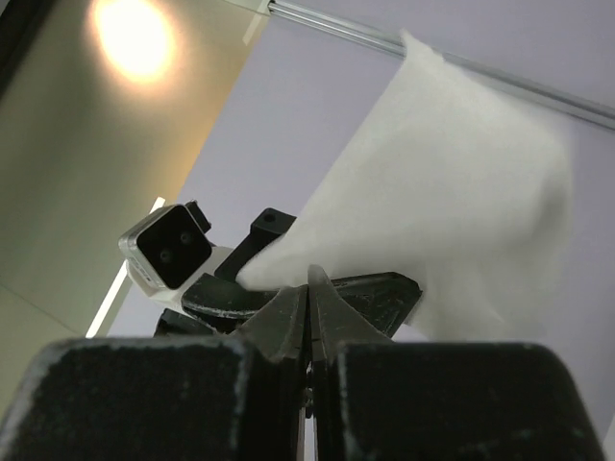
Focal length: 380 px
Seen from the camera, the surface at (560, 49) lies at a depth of 68.0cm.
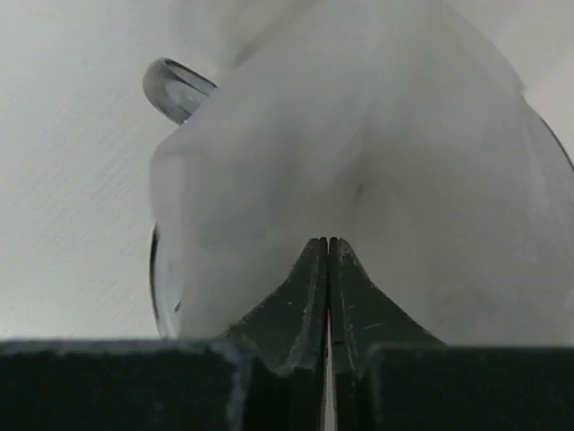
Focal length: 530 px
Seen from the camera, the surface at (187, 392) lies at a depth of 3.4cm.
